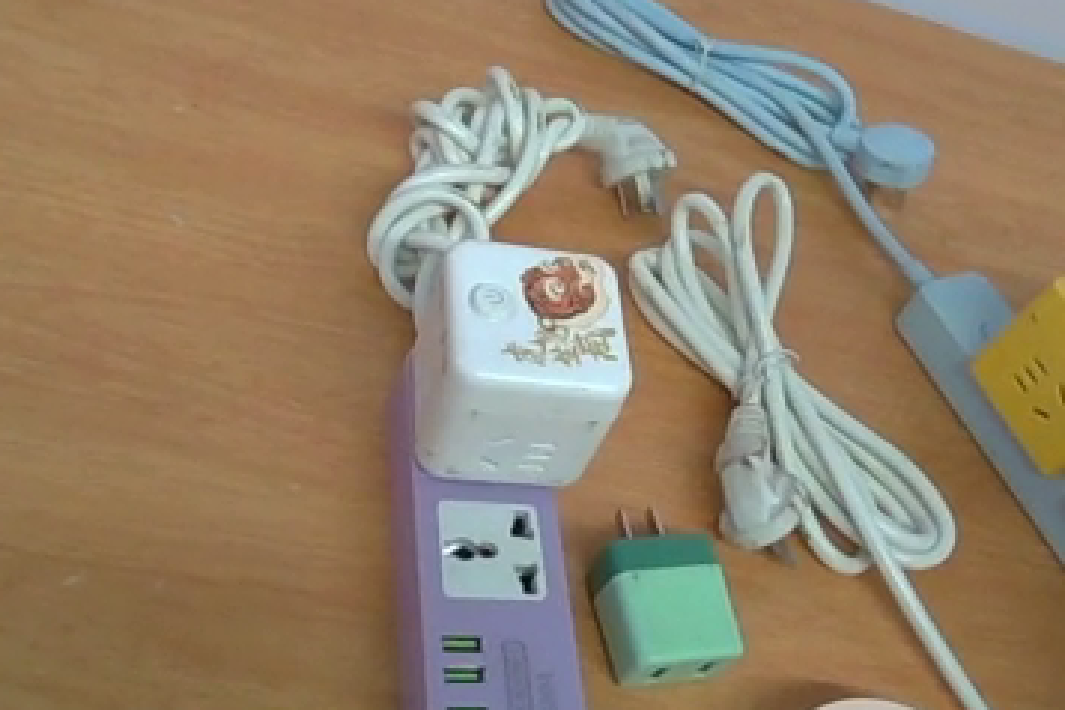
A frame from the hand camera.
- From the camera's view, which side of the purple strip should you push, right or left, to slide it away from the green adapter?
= right
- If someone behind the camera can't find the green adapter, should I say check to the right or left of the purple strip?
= right
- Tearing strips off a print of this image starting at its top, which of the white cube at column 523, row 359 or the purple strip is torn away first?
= the white cube
